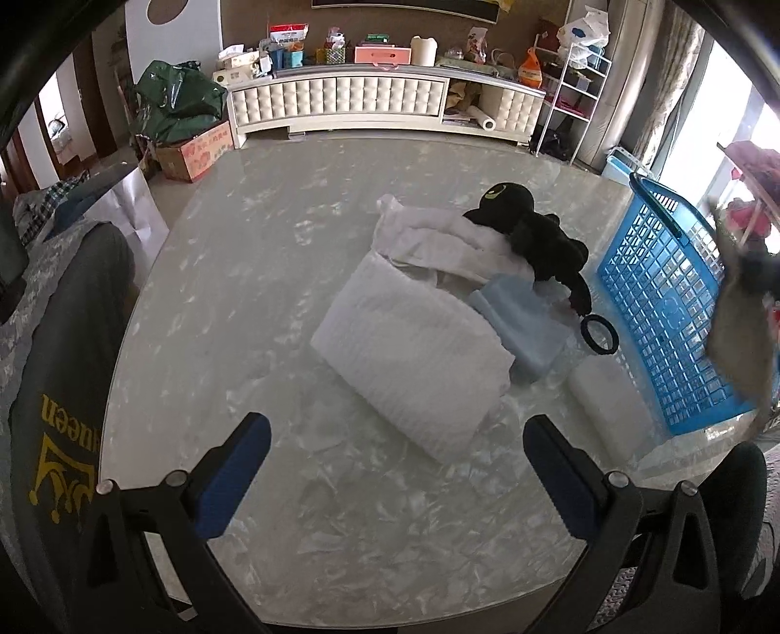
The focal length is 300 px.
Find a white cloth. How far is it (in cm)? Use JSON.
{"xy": [420, 355], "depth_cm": 18.3}
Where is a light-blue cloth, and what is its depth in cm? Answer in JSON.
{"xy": [524, 324], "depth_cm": 23.2}
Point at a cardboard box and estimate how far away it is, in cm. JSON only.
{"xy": [185, 161], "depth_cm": 95.1}
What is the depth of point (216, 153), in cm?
109.9
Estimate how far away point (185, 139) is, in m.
0.917
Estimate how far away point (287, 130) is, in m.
1.248
